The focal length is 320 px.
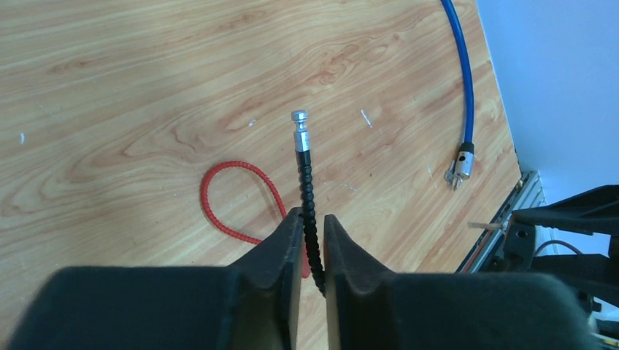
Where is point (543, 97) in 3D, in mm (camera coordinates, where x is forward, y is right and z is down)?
(650, 477, -169)

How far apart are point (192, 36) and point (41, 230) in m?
0.18

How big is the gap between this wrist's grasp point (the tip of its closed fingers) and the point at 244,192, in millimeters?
160

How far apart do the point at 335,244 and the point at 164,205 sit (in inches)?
7.90

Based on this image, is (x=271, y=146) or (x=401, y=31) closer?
(x=271, y=146)

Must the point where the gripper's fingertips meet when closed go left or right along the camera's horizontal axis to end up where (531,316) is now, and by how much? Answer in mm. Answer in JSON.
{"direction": "right", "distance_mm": 23}

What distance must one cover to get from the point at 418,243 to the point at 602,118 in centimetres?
48.0

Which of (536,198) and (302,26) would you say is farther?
(536,198)

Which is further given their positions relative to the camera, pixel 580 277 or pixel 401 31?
pixel 401 31

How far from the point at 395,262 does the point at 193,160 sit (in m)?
0.29

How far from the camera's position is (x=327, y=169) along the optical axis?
35.5 centimetres

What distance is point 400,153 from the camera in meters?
0.43

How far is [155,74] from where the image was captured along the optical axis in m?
0.25

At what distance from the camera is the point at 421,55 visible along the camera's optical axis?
0.47 metres

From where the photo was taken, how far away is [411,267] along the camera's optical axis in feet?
1.45

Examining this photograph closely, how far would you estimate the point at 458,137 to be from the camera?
52.4 cm

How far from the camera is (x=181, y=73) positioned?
0.26m

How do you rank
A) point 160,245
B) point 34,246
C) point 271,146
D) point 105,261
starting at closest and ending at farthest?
point 34,246 → point 105,261 → point 160,245 → point 271,146

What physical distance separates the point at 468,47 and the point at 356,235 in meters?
0.41

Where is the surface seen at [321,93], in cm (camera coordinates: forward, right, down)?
(35.2, 0.7, -9.4)

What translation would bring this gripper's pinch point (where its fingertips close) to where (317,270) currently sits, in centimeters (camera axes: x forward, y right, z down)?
(-2.3, 0.2, 1.9)

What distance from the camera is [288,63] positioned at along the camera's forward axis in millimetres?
327

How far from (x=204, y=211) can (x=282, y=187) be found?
8.1 cm

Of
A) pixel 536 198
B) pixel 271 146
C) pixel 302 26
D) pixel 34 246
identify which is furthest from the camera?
pixel 536 198

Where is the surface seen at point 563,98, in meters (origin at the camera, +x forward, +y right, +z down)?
(0.628, 0.501, -0.162)

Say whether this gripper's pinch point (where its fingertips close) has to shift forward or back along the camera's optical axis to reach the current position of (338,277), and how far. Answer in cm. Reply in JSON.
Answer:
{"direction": "back", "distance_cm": 7.8}

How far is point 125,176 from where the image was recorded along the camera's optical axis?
238 millimetres
